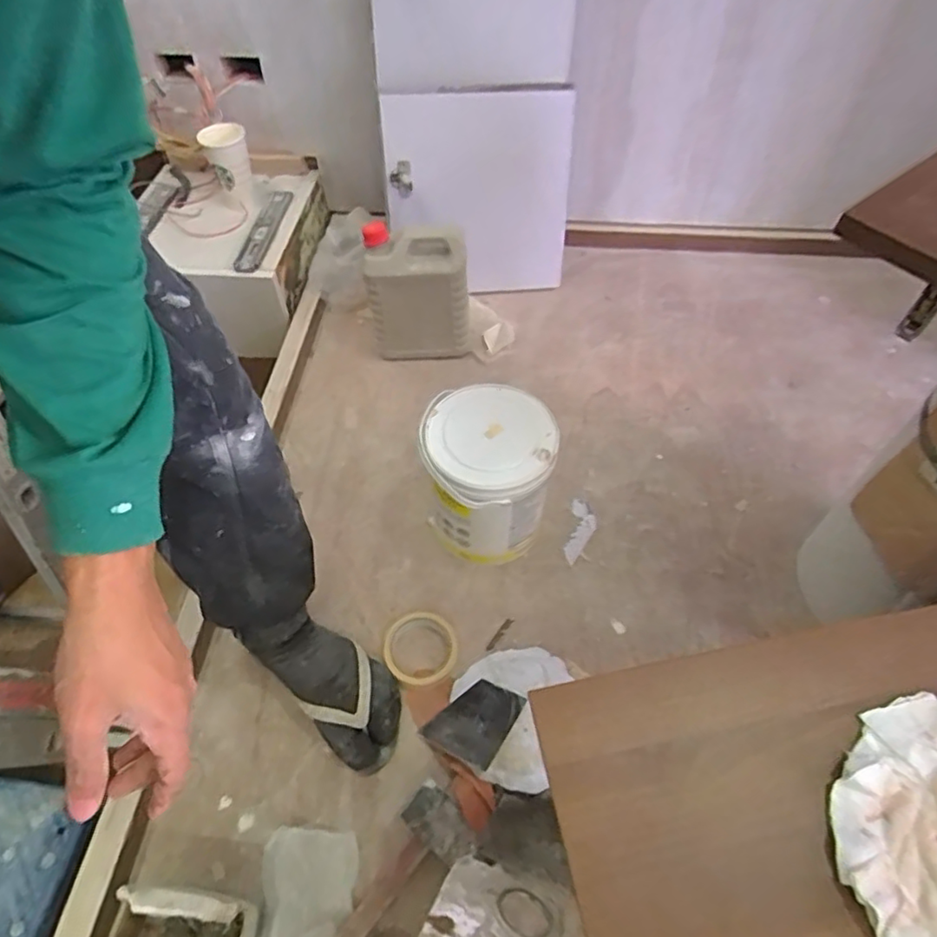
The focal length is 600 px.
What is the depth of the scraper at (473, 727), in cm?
72.6
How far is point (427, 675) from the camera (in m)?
0.768
